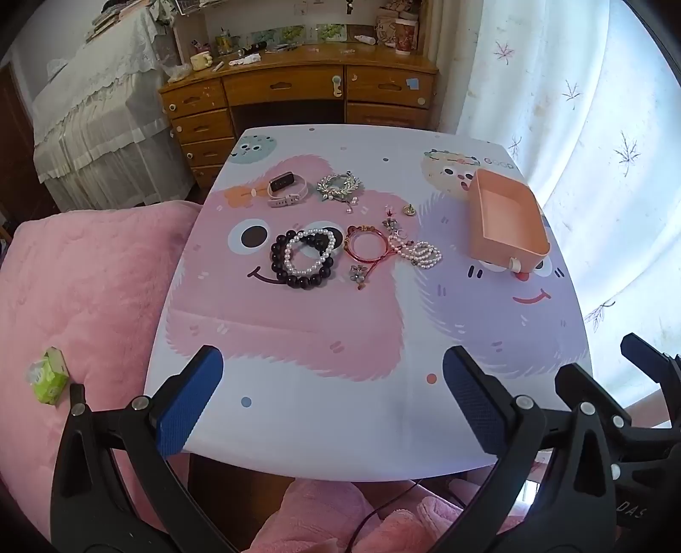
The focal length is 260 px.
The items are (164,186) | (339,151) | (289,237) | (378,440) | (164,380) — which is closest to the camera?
(378,440)

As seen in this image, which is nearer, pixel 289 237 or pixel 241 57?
pixel 289 237

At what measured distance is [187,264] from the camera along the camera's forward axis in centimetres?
36.1

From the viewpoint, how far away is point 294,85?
0.858 meters

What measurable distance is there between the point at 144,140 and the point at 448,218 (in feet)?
4.617

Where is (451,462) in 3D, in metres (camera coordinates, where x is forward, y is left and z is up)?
(0.214, -0.137, -0.228)

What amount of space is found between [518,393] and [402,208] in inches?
13.21

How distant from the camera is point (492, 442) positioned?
0.063m

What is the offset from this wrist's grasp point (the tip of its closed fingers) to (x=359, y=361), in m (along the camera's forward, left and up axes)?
(0.156, -0.031, -0.075)

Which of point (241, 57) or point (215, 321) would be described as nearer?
point (215, 321)

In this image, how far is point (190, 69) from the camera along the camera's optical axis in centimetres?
84.8

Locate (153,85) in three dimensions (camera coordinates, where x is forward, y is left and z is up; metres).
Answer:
(0.832, 0.914, 0.916)

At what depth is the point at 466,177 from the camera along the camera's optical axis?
1.491ft

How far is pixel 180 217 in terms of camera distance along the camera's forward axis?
612mm

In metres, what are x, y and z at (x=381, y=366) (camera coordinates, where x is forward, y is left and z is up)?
(0.282, -0.056, -0.117)

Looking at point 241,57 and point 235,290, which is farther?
point 241,57

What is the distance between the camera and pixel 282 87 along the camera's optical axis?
0.870 m

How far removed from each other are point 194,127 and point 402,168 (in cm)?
111.0

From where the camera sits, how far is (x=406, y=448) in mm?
230

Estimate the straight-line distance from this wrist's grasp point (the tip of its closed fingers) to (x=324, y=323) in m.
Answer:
0.185

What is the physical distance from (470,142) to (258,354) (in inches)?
25.37

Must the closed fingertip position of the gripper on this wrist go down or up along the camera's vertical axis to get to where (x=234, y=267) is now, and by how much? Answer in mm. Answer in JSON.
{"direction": "up", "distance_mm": 33}

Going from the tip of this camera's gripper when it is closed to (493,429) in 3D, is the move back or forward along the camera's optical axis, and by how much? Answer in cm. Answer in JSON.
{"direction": "back", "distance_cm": 6.5}

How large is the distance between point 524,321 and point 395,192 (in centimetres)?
30.0

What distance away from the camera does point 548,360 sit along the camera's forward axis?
0.267 m

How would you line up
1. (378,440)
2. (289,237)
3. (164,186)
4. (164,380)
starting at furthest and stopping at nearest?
1. (164,186)
2. (289,237)
3. (164,380)
4. (378,440)

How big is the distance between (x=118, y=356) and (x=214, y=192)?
0.406m
